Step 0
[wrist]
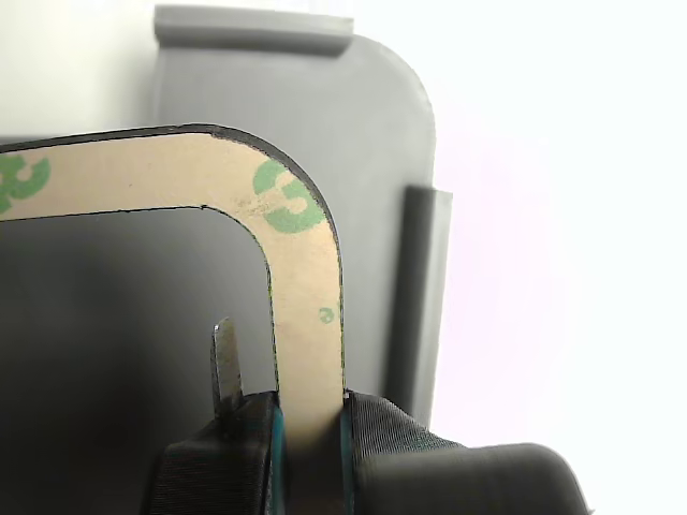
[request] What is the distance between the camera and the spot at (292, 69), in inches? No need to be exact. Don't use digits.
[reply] Eight inches
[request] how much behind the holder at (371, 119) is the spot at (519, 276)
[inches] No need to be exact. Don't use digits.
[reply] Three inches
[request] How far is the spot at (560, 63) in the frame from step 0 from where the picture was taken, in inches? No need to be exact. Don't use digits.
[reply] Eleven inches
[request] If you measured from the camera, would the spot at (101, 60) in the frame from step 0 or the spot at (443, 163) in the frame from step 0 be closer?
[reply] The spot at (101, 60) in the frame from step 0
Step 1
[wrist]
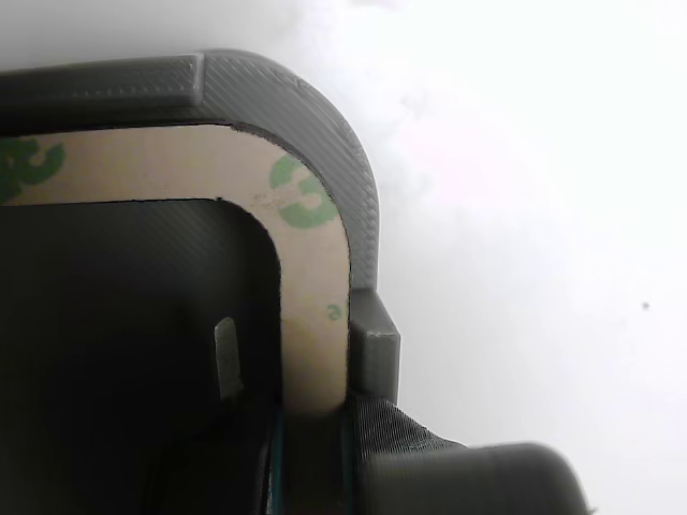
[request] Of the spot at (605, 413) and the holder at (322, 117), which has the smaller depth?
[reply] The holder at (322, 117)
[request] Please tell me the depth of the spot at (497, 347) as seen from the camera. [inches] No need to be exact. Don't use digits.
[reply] Eight inches
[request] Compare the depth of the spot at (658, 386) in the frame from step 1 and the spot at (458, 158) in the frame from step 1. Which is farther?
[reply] The spot at (658, 386) in the frame from step 1
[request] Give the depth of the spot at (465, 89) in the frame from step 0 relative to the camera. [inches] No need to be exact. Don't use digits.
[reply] Eleven inches
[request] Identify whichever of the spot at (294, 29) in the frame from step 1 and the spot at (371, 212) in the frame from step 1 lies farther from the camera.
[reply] The spot at (294, 29) in the frame from step 1
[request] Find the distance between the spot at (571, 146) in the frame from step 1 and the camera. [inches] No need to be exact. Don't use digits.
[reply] Eight inches
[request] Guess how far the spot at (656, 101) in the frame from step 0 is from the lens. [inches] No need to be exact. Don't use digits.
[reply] Eleven inches
